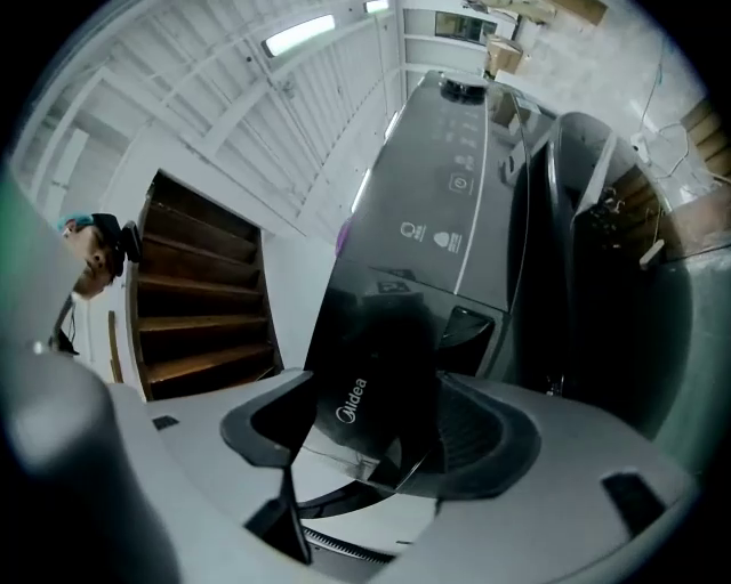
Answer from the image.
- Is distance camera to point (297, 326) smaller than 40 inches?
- no
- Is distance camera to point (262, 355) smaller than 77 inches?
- yes
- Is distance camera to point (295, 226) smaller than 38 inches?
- no
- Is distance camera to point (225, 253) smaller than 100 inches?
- yes
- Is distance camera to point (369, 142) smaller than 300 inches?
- yes
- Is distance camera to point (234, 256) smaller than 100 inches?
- yes
